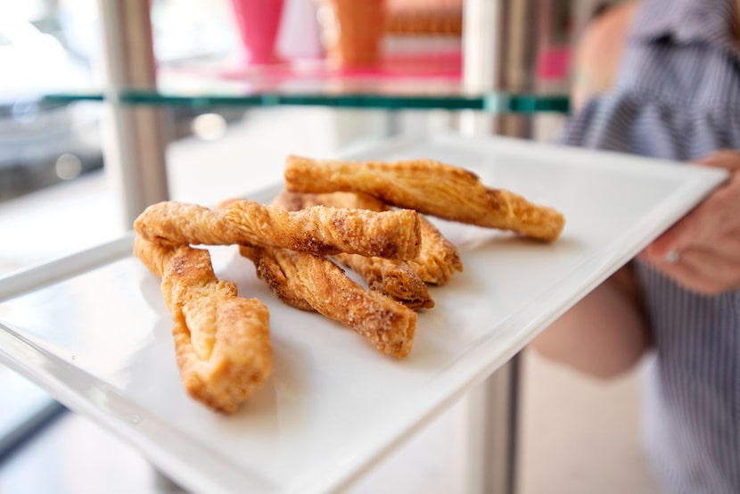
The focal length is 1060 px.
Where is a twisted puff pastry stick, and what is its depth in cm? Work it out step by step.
Pixel: (283, 226)
Edge pixels: (136, 221), (420, 234)
Apparent span = sqrt((420 - 136)**2 + (234 - 221)**2) = 284 px
Physical span ~ 12.5 cm
Distance from the camera = focal length * physical span / apparent span = 1060 * 12.5 / 284 = 46.7 cm
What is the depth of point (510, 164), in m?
0.649
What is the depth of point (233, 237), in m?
0.483
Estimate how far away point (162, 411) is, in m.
0.416
